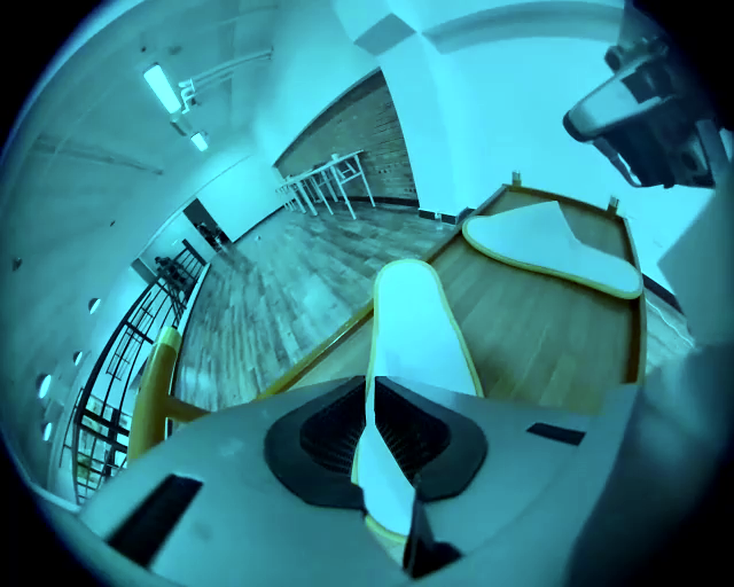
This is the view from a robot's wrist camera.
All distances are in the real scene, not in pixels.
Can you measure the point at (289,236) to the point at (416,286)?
Looks like 307.8 cm.
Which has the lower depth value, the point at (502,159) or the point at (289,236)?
That would be the point at (502,159).
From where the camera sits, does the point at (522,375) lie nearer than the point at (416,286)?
yes
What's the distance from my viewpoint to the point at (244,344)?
Depth: 130.9 cm.
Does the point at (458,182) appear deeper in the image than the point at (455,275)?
yes
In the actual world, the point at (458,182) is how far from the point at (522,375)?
It comes to 146.8 cm.
